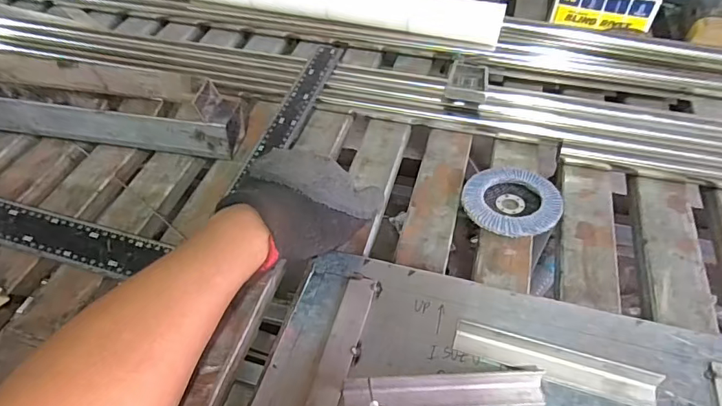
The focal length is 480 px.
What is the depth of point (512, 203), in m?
0.486
